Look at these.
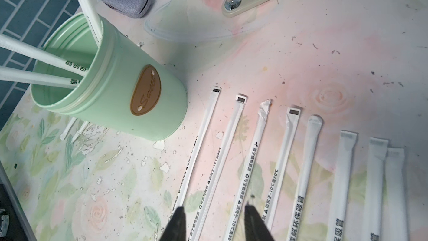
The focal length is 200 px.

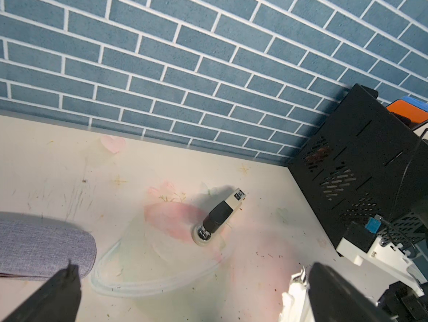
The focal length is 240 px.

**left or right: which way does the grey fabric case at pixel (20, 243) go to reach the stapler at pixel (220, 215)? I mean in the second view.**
right

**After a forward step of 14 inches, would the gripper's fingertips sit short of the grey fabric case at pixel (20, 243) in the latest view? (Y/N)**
N

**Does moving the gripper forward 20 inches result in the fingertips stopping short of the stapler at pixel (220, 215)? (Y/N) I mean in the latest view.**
N

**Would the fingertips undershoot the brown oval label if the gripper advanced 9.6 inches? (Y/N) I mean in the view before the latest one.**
N

